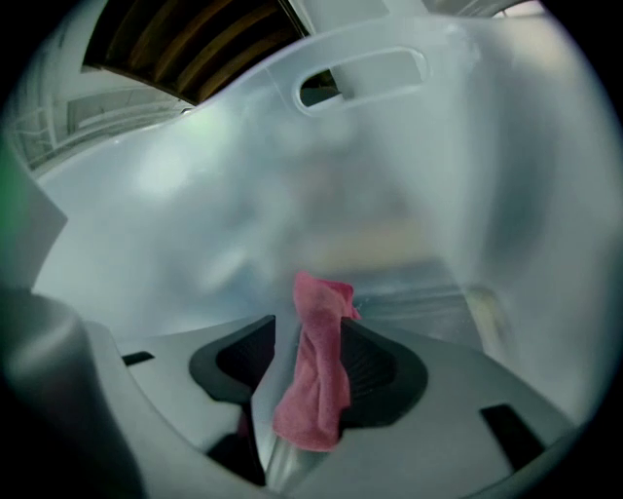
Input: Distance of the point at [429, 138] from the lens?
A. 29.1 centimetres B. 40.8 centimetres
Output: A.
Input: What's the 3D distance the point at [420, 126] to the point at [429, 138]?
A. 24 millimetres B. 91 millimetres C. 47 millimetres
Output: C.
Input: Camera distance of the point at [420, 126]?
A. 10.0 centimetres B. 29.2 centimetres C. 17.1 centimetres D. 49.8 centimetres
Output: B.
